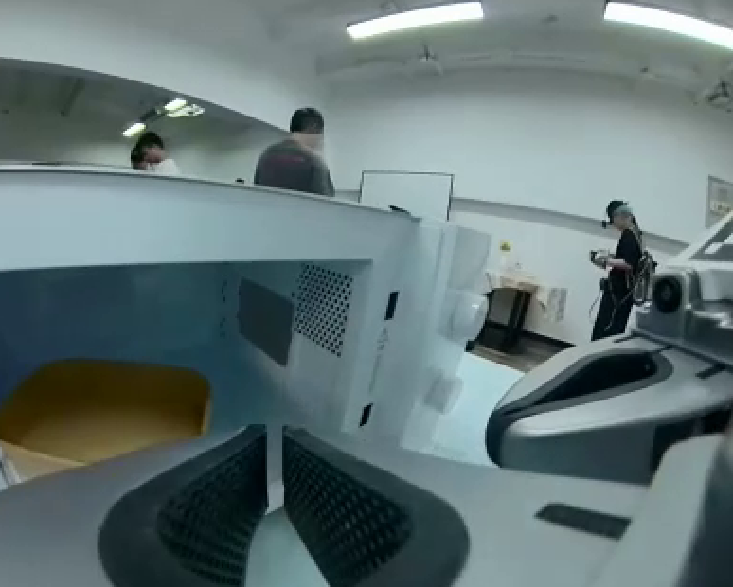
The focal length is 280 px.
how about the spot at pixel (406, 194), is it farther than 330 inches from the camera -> nope
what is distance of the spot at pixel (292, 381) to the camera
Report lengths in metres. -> roughly 0.263 metres
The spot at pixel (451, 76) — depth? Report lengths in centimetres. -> roughly 324.5 centimetres
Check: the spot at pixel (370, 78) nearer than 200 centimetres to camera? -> nope
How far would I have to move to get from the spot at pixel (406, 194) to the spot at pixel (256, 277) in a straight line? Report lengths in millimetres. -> roughly 3642 millimetres
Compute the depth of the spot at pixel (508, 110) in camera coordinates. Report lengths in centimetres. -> roughly 309.3 centimetres
